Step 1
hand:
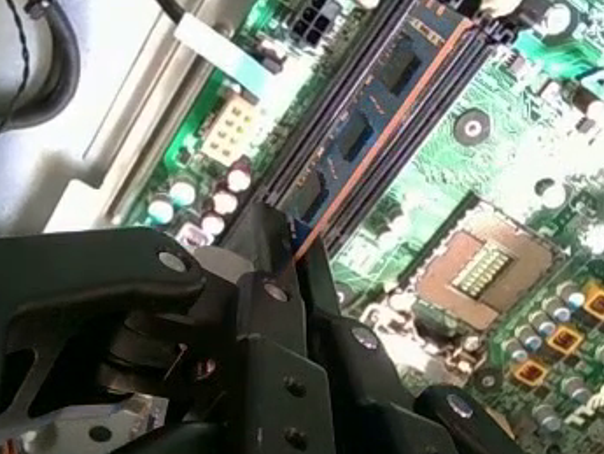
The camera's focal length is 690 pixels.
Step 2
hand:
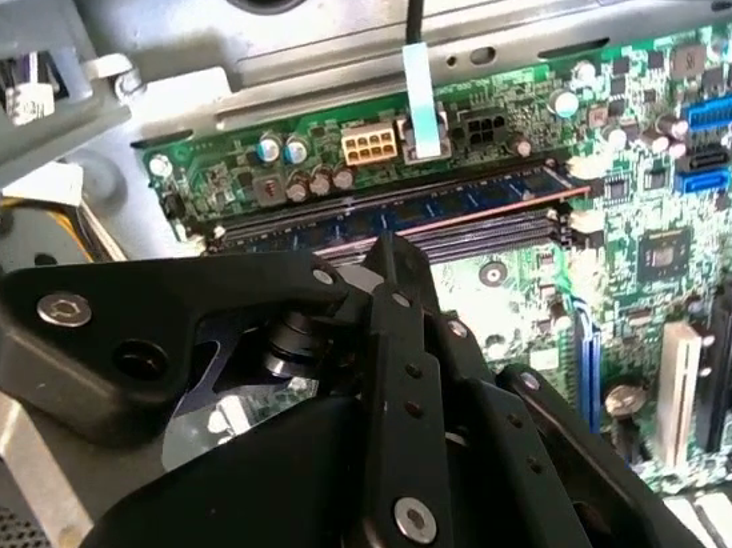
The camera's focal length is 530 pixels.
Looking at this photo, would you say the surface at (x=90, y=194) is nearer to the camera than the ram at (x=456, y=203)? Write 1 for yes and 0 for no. 0
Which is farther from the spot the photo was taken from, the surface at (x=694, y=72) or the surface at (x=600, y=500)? the surface at (x=694, y=72)
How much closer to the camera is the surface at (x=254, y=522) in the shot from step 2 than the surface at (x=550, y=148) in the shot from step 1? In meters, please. 0.177 m
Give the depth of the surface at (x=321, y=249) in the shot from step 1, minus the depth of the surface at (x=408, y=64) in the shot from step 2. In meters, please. -0.024 m
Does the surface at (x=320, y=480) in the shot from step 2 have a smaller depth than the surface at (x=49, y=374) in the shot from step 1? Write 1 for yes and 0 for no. 1
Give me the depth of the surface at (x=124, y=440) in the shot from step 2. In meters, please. 0.067 m
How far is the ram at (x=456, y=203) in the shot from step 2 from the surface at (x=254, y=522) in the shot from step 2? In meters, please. 0.139 m
